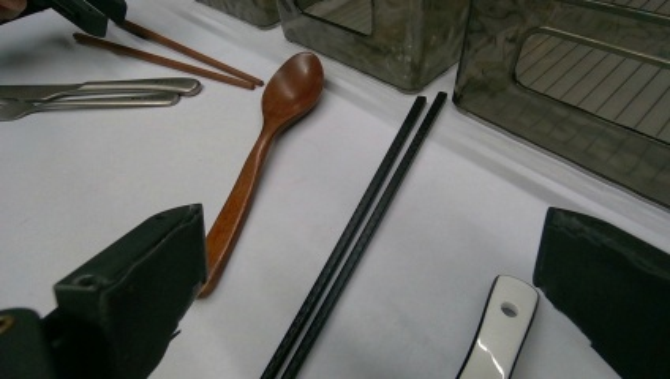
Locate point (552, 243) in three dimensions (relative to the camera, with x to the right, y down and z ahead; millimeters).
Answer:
(51, 13, 79)

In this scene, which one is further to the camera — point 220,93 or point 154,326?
point 220,93

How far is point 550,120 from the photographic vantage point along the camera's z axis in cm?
17.5

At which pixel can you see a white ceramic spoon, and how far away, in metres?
(496, 332), 0.125 metres

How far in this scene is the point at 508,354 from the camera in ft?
0.392

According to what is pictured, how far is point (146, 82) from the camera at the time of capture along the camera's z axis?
280 mm

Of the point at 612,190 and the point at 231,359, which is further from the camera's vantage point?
the point at 612,190

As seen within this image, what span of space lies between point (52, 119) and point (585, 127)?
36.9 centimetres

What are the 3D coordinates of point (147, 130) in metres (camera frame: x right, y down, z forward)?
(-0.137, -0.043, 0.250)

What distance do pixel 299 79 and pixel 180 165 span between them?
96 mm

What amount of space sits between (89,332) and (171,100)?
9.76 inches

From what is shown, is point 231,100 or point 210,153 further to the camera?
point 231,100

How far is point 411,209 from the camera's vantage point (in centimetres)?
17.6

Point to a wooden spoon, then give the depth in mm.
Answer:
(269, 135), 210 mm

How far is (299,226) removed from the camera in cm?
17.8

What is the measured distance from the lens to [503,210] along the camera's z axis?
169 mm

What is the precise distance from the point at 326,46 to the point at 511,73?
0.146 meters

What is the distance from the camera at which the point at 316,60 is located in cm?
24.4

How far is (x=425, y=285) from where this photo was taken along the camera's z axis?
0.150 m
